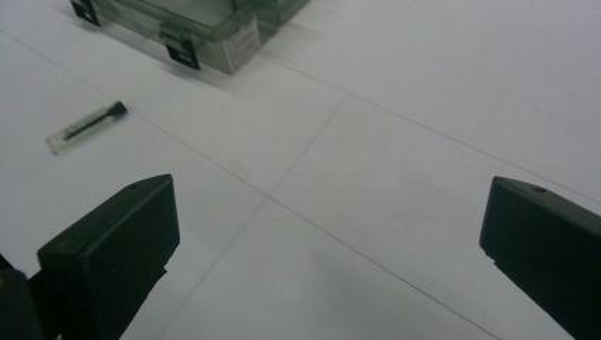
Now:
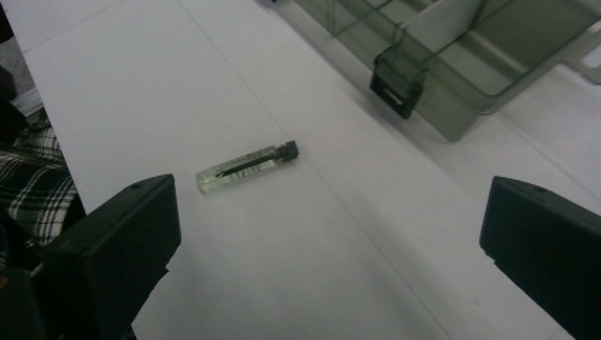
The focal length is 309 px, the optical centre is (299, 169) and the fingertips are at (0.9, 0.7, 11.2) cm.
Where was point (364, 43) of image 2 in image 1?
[152, 28]
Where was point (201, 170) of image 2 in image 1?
[49, 136]
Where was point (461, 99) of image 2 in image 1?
[207, 39]
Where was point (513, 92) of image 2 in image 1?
[234, 26]
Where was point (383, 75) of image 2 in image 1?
[169, 44]
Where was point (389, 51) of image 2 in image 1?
[163, 26]
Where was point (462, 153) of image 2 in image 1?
[239, 80]
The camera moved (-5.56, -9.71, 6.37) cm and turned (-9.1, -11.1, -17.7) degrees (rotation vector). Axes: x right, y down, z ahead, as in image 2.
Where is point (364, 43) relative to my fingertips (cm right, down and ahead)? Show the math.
Same point in image 1: (152, 28)
Lens distortion: small
With the camera's turn undone = (152, 28) rotated by (9.1, 11.1, 17.7) degrees = (267, -57)
Shift in y = -57 - 43 = -100 px
Pixels from centre = -57 - 169 = -226 px
Depth = (focal length * move down - pixels from centre * move ahead) / shift = (309 * (-9.71) - (-226) * 6.37) / (-100) = (-3000.39 - (-1439.62)) / (-100) = -1560.77 / (-100) = 15.6 cm
Right of the camera = (x - centre x) * depth / focal length = (364 - 299) * 15.6 / 309 = 3.3 cm
Down from the camera = (y - centre y) * depth / focal length = (43 - 169) * 15.6 / 309 = -6.4 cm
From the fingertips = (right, down, depth) - fingertips = (3.3, -6.4, 15.6) - (0.9, 0.7, 11.2) = (2.4, -7.1, 4.4) cm
Is that point where the fingertips would close? no
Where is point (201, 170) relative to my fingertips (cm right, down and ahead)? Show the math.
Same point in image 1: (49, 136)
Lens distortion: small
With the camera's turn undone = (49, 136) rotated by (9.1, 11.1, 17.7) degrees = (153, 32)
Shift in y = 32 - 170 = -138 px
Pixels from centre = 32 - 169 = -137 px
Depth = (focal length * move down - pixels from centre * move ahead) / shift = (309 * (-9.71) - (-137) * 6.37) / (-138) = (-3000.39 - (-872.69)) / (-138) = -2127.7 / (-138) = 15.4 cm
Right of the camera = (x - centre x) * depth / focal length = (201 - 299) * 15.4 / 309 = -4.9 cm
Down from the camera = (y - centre y) * depth / focal length = (170 - 169) * 15.4 / 309 = 0.0 cm
From the fingertips = (right, down, depth) - fingertips = (-4.9, 0.0, 15.4) - (0.9, 0.7, 11.2) = (-5.8, -0.7, 4.2) cm
Is that point where the fingertips would close? no
